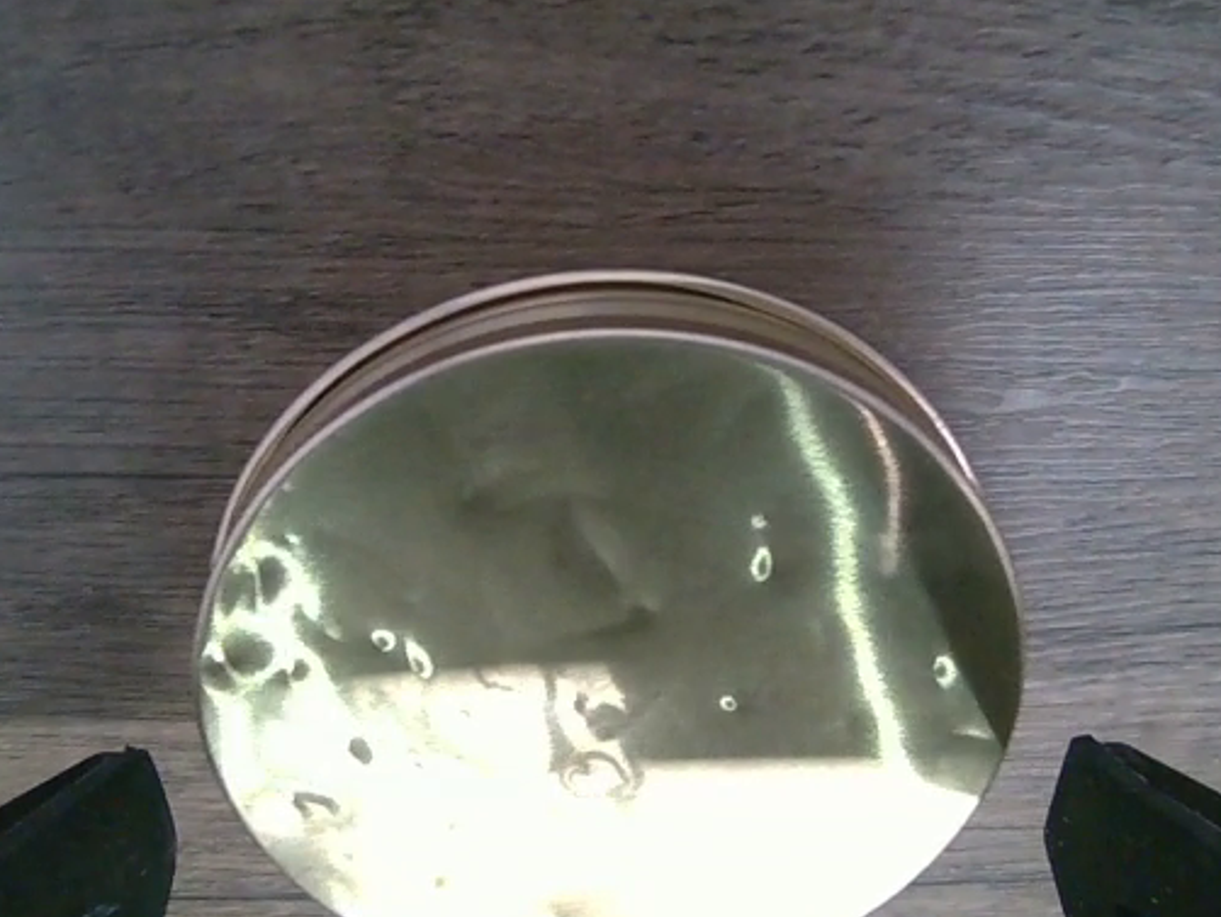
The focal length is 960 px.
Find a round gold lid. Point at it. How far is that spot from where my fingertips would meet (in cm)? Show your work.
Where the fingertips would meet: at (611, 803), depth ~ 9.5 cm
Round gold lid: at (609, 643), depth ~ 9.2 cm
Ahead = object depth - fingertip depth = 9.2 - 9.5 = -0.3 cm
Right of the fingertips ~ 0.0 cm
Down from the fingertips ~ -1.7 cm
Straight-line distance = sqrt(ahead**2 + right**2 + down**2) = sqrt((-0.3)**2 + 0.0**2 + (-1.7)**2) = 1.7 cm
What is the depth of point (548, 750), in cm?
9.7
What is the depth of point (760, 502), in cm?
8.6
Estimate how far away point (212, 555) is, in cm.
9.7
